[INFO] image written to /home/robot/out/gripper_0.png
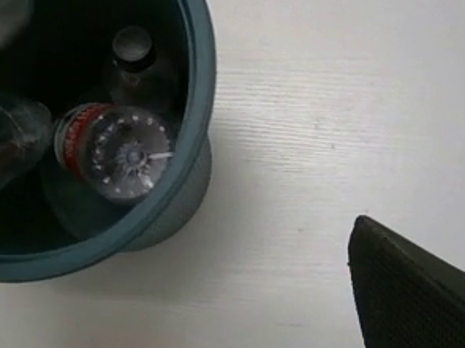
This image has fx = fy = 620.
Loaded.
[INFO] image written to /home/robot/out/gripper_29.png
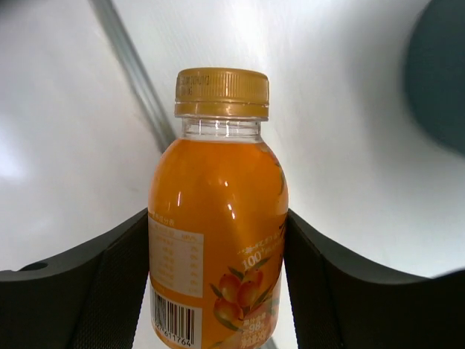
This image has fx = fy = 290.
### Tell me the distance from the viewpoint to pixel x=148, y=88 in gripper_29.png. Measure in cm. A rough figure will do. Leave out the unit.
28

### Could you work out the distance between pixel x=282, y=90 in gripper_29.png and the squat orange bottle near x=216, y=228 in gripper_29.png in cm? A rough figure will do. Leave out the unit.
21

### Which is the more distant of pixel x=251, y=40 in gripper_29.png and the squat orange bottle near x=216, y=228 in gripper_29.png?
pixel x=251, y=40 in gripper_29.png

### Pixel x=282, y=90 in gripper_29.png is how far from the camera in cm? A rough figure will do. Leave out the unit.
28

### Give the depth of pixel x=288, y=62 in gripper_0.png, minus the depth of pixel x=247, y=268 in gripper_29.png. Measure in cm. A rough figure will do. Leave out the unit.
47

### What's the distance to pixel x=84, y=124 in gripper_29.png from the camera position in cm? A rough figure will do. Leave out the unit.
29

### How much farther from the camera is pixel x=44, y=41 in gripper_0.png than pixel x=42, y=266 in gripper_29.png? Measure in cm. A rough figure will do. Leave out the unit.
42

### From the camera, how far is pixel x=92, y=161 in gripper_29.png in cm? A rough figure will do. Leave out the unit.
30

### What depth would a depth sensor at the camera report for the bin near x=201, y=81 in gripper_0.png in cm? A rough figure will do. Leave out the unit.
33

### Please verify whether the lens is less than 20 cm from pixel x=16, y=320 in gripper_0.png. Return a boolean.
False

